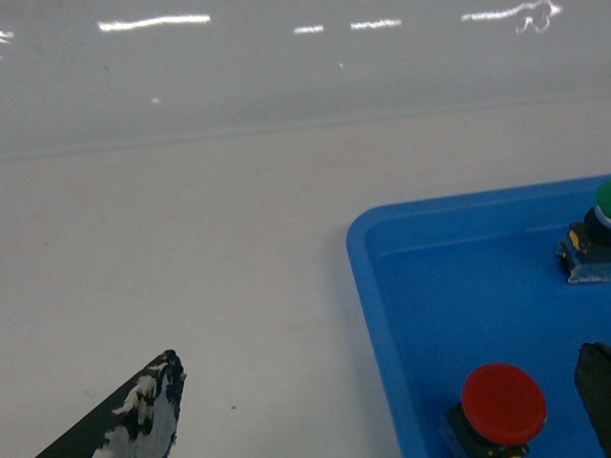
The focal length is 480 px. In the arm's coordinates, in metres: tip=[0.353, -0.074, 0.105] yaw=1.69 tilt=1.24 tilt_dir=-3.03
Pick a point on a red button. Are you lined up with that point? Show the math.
Red button: at (502, 399)
Where the gripper would land if lowered vertically: below the image
Gap right in the image: about 0.065 m
Gap up in the image: about 0.045 m
Image right, in the arm's axes = (cos(yaw), sin(yaw)) = (cos(1.69), sin(1.69)) = (-0.119, 0.993)
Image up, in the arm's axes = (-sin(yaw), cos(yaw)) = (-0.993, -0.119)
Move = gap right * image right + gap up * image up = 0.065 * (-0.119, 0.993) + 0.045 * (-0.993, -0.119) = (-0.052, 0.059) m
New position = tip + move = (0.353, -0.074) + (-0.052, 0.059) = (0.301, -0.015) m
Distance to move = sqrt((-0.052)^2 + 0.059^2) = 0.079 m
Lined up (within 0.02 m)? 0.079 >= 0.02, so no
